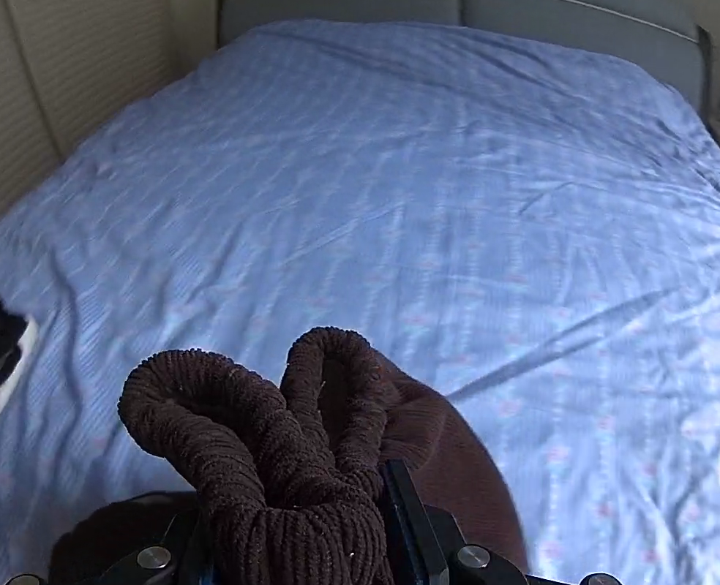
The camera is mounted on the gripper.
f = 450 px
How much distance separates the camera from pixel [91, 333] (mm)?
458
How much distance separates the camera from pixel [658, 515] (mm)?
303
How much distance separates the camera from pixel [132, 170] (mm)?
757
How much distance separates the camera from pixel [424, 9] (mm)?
1304
